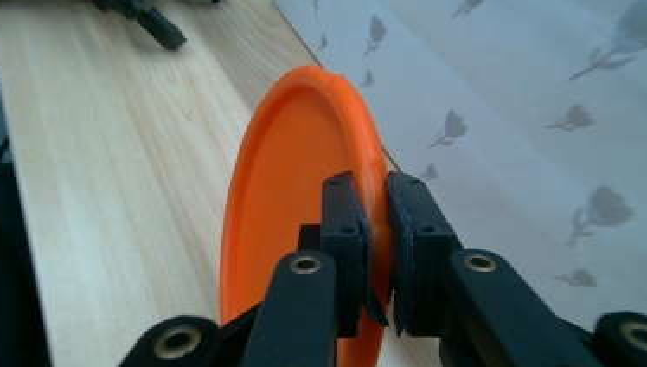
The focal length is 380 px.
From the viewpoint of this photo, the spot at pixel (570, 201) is 181mm away.
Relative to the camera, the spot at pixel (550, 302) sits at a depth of 210mm.
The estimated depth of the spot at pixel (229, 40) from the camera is 394mm.
